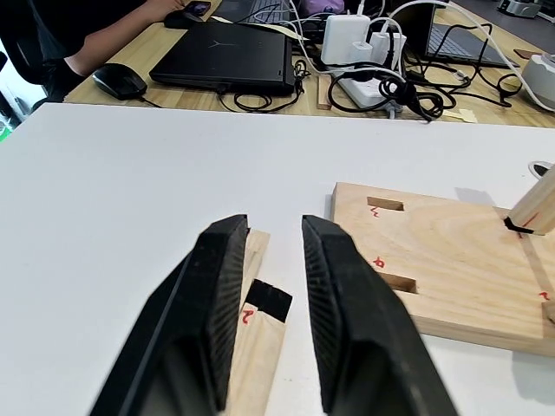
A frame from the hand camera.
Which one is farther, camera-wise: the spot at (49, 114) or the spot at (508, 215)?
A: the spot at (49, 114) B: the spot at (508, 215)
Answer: A: the spot at (49, 114)
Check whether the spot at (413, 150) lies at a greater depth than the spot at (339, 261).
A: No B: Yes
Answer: B: Yes
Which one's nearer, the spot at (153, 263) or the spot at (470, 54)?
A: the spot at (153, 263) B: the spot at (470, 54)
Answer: A: the spot at (153, 263)
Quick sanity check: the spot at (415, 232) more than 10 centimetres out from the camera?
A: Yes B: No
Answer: A: Yes
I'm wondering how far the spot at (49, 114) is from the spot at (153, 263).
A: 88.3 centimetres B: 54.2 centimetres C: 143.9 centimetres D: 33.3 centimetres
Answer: D: 33.3 centimetres
